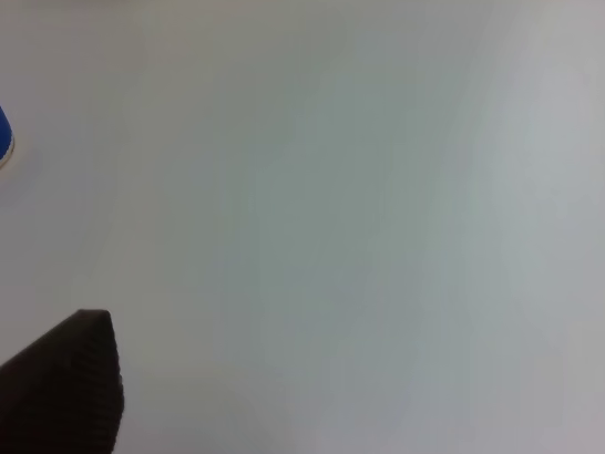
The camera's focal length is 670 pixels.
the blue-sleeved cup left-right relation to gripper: left
